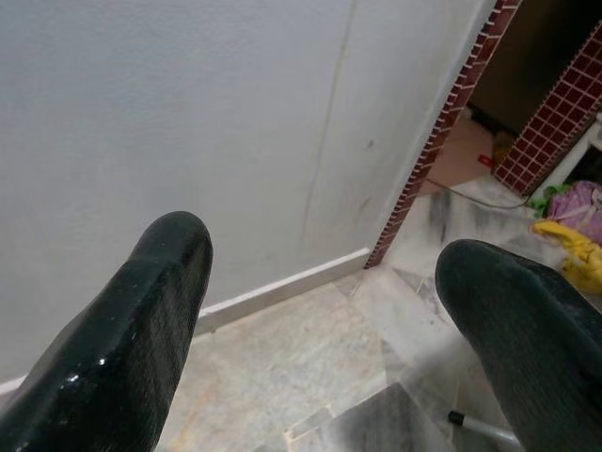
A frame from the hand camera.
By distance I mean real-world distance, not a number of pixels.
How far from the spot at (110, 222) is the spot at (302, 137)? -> 33.7 centimeters
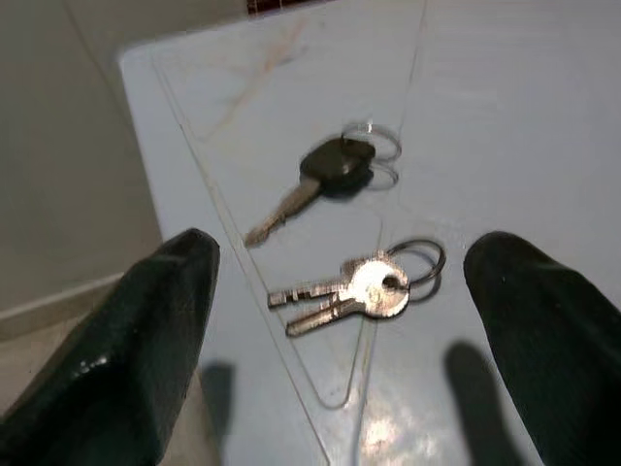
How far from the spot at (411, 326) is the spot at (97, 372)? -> 10.6 centimeters
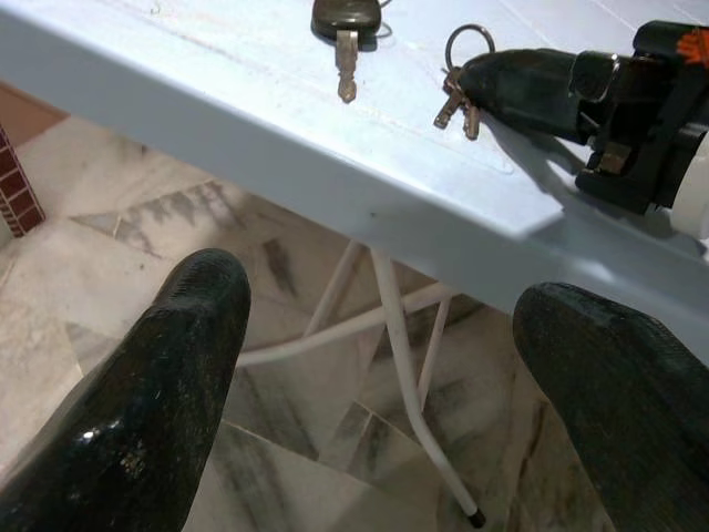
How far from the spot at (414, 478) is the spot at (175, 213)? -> 73.9 centimeters
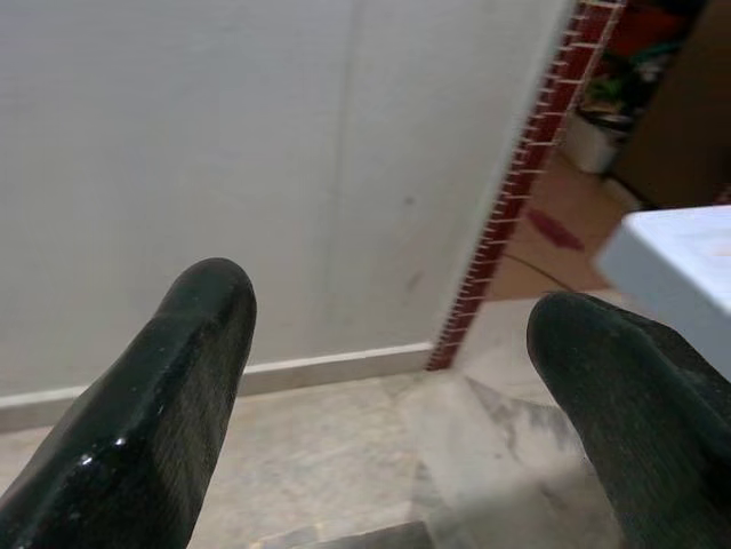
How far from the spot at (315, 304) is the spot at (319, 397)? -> 24.4 centimeters
